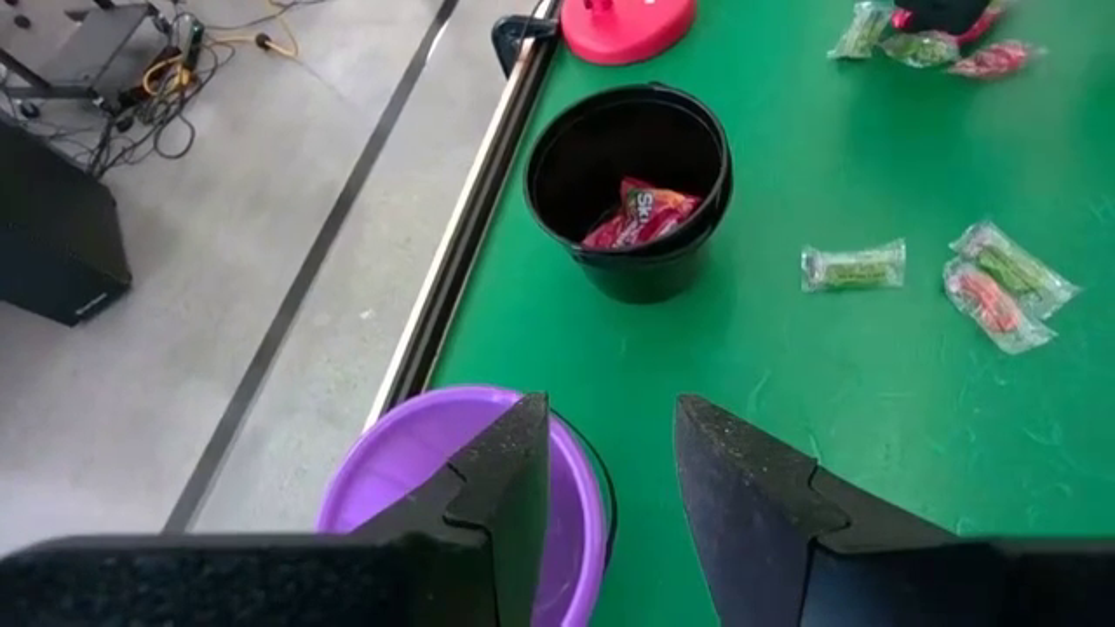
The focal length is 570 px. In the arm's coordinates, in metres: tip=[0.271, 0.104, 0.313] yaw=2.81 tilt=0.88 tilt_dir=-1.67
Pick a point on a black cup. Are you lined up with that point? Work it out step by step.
Black cup: at (636, 131)
Spot straight below the gripper: (709, 565)
Offset right in the picture ≈ -0.013 m
Offset up in the picture ≈ 0.315 m
Picture right, in the arm's axes = (cos(yaw), sin(yaw)) = (cos(2.81), sin(2.81)) = (-0.946, 0.326)
Picture up, in the arm's axes = (-sin(yaw), cos(yaw)) = (-0.326, -0.946)
Move = offset right * picture right + offset up * picture up = -0.013 * (-0.946, 0.326) + 0.315 * (-0.326, -0.946) = (-0.090, -0.302) m
Goal = tip + move = (0.271, 0.104) + (-0.090, -0.302) = (0.181, -0.198) m
Length of the move = sqrt((-0.090)^2 + (-0.302)^2) = 0.315 m
Lined up (within 0.02 m)? 0.315 >= 0.02, so no
